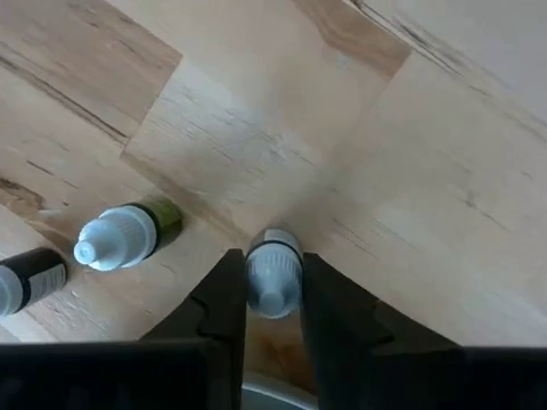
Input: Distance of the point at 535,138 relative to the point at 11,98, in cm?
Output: roughly 18.4 cm
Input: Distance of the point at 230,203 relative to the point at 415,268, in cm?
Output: roughly 6.8 cm
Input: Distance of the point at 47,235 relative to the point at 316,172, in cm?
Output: roughly 10.6 cm
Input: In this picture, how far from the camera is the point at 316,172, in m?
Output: Its depth is about 0.128 m.
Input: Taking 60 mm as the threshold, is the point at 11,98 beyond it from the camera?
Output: Yep.
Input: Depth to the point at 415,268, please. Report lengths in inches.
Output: I'd say 5.1 in.
